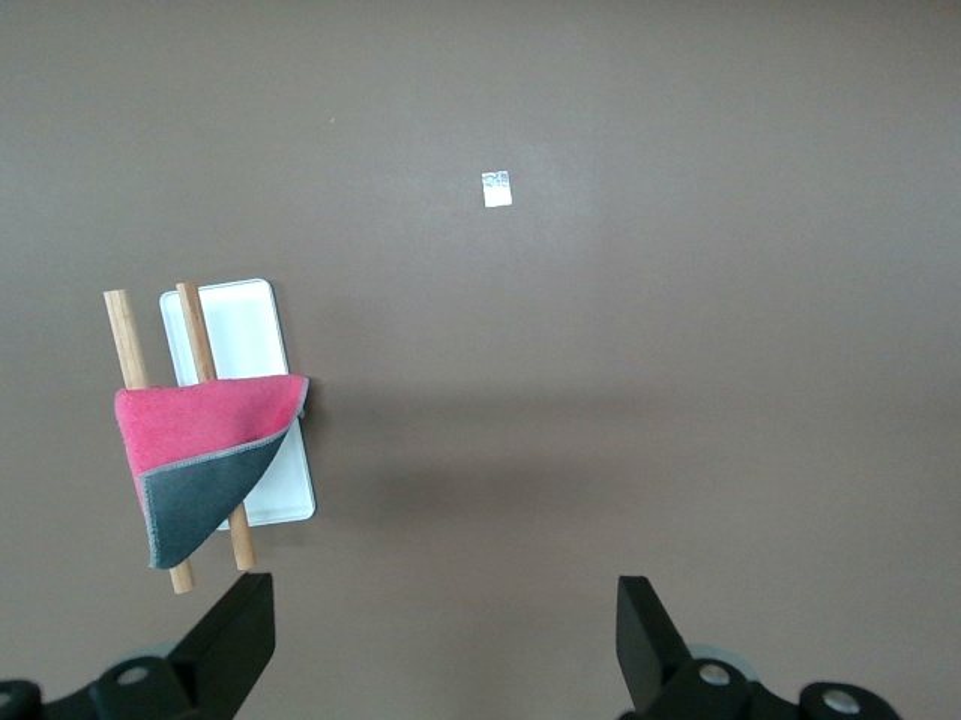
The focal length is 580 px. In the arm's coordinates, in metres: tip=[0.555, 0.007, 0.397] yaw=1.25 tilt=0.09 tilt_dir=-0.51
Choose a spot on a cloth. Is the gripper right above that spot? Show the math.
Cloth: pixel (201, 443)
Where the gripper would land: (481, 355)
Offset right in the image ≈ -0.217 m
Offset up in the image ≈ -0.046 m
Image right, in the arm's axes = (cos(yaw), sin(yaw)) = (cos(1.25), sin(1.25)) = (0.315, 0.949)
Image up, in the arm's axes = (-sin(yaw), cos(yaw)) = (-0.949, 0.315)
Move = offset right · image right + offset up · image up = -0.217 · (0.315, 0.949) + (-0.046) · (-0.949, 0.315) = (-0.025, -0.220) m
Goal = tip + move = (0.555, 0.007) + (-0.025, -0.220) = (0.530, -0.213) m
Length of the move = √((-0.025)² + (-0.220)²) = 0.221 m
Lined up (within 0.02 m)? 0.221 ≥ 0.02, so no
